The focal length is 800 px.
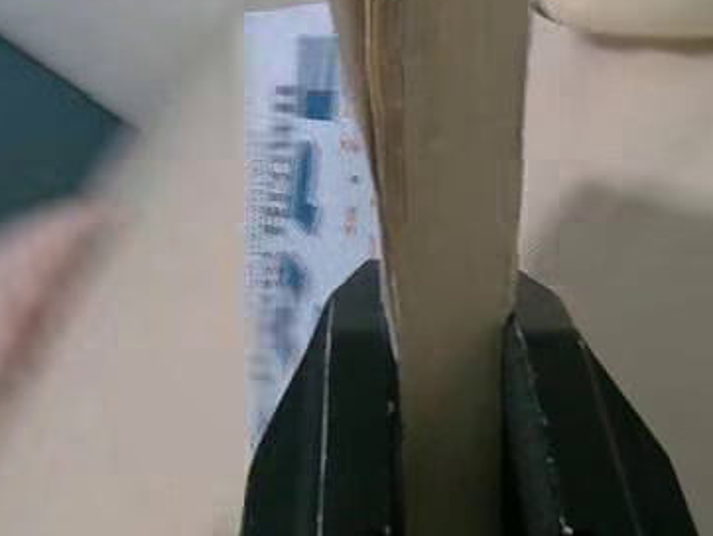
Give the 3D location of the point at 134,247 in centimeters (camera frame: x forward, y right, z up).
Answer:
(87.4, -23.8, 2.3)

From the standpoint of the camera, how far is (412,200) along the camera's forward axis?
76 mm

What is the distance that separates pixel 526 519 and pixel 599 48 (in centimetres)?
34.7

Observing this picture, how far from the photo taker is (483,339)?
0.260 feet

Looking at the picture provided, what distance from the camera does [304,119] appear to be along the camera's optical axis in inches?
7.70

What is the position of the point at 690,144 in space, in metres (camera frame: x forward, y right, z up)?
(0.290, 0.123, 0.045)

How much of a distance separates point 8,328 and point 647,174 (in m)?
0.90

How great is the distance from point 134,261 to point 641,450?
0.81 metres

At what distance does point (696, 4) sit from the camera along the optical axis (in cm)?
28.0

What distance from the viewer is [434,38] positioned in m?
0.08

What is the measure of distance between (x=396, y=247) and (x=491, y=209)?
0.036 ft

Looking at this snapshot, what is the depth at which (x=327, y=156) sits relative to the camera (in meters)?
0.18

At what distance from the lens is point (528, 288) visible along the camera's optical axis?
86mm

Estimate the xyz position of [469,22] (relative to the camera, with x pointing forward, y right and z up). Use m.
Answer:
(0.078, 0.011, 0.024)

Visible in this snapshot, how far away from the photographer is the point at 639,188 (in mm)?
299

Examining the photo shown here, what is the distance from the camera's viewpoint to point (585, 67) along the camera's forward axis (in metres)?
0.38

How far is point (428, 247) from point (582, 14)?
0.31 m
